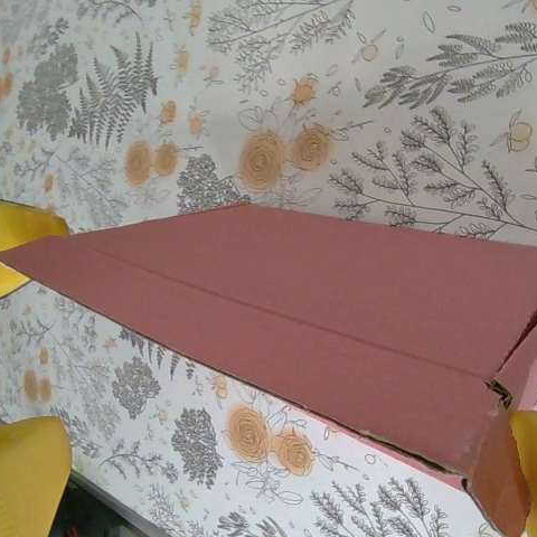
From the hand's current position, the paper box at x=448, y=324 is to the right.
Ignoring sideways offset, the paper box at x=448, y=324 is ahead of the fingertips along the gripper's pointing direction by 25 millimeters.
